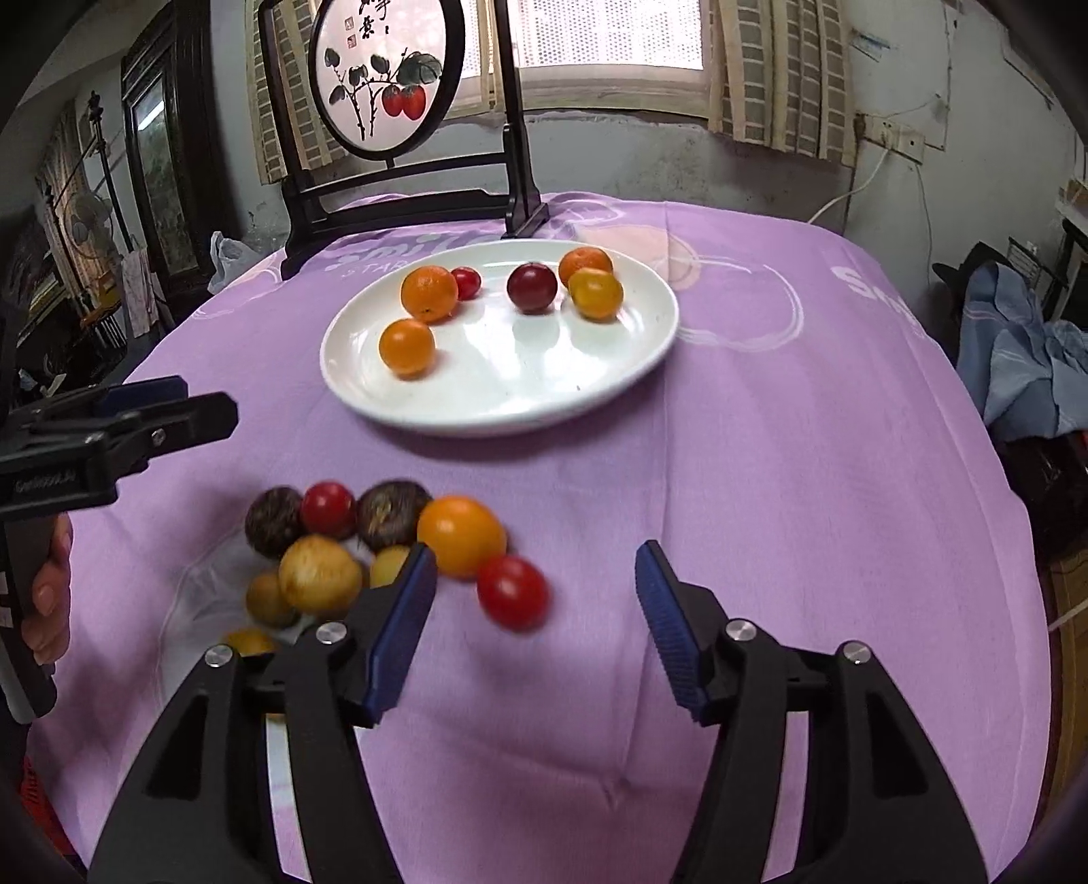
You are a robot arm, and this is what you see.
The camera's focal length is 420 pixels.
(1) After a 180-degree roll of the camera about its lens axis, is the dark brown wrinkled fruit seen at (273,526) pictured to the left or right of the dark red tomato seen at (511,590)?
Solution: right
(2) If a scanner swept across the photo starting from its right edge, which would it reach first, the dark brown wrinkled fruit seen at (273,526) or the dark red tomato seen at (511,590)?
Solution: the dark red tomato
